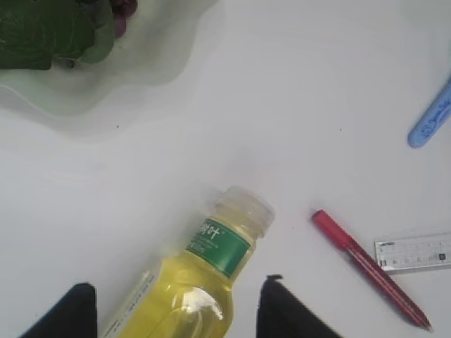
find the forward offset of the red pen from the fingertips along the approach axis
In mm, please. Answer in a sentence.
Ignoring sideways offset, the red pen is ahead of the fingertips along the gripper's pointing direction by 203 mm.
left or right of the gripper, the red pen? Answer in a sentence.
In the photo, the red pen is found to the right of the gripper.
